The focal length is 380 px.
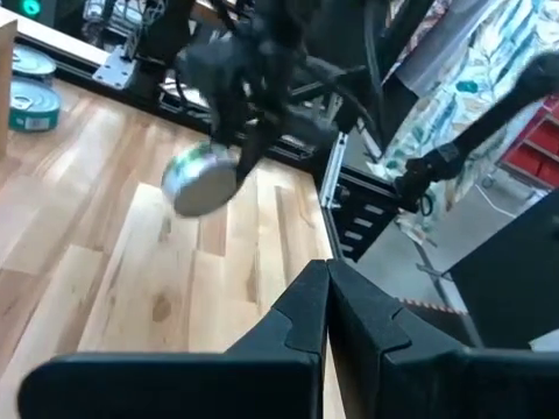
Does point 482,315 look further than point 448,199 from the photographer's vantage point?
No

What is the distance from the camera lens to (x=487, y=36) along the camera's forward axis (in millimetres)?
2922

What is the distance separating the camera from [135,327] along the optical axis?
1.242ft

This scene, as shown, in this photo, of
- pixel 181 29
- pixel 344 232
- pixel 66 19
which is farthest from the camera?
pixel 66 19

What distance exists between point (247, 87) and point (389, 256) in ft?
7.568

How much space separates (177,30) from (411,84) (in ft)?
11.451

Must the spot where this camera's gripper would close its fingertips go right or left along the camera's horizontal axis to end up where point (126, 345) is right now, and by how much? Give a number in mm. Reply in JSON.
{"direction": "left", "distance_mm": 160}

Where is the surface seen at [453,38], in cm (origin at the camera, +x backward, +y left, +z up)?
(-325.0, -153.3, 150.1)

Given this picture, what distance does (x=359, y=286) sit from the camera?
84 millimetres

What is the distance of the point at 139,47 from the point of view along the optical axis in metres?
0.633

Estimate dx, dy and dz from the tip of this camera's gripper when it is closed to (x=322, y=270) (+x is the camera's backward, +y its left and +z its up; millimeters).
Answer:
(14, 4, 5)

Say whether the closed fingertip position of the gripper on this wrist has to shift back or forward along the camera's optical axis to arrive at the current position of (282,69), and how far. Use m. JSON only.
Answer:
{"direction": "forward", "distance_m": 0.225}

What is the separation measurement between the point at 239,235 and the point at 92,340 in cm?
24.7

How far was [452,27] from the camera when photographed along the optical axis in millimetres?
3314

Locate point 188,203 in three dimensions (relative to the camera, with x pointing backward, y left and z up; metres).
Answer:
(-0.407, 0.097, 0.007)

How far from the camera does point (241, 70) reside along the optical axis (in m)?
0.326

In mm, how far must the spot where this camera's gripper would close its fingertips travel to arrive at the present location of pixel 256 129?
274

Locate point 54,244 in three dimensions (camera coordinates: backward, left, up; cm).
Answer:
(-41.0, 24.0, -3.8)

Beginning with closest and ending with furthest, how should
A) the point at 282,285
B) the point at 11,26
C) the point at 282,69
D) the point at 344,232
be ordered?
the point at 282,69, the point at 11,26, the point at 282,285, the point at 344,232

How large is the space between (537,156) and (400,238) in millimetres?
2720

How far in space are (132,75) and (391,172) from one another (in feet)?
10.028

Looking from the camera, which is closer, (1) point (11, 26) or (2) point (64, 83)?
(1) point (11, 26)

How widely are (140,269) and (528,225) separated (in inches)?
92.78

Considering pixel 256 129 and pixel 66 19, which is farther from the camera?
pixel 66 19

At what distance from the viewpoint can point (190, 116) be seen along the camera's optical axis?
2.353 ft

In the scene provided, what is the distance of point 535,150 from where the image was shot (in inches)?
164.95

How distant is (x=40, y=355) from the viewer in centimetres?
32.3
